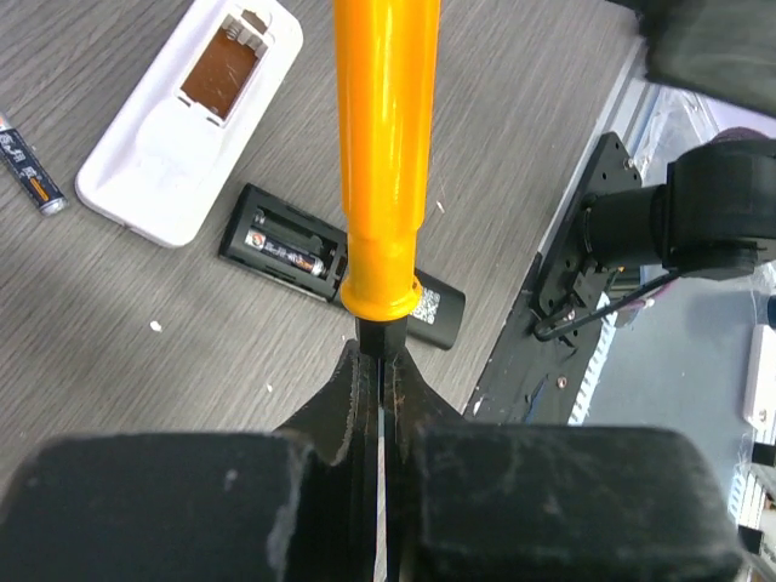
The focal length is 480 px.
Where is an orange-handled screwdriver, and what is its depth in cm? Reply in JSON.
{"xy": [386, 146], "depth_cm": 8.3}
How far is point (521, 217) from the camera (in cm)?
36.3
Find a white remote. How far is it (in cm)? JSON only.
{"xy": [183, 115], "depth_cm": 19.8}
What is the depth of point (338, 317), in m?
0.265
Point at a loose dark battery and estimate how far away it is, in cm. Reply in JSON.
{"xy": [33, 170], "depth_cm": 17.7}
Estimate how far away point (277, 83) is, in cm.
23.0
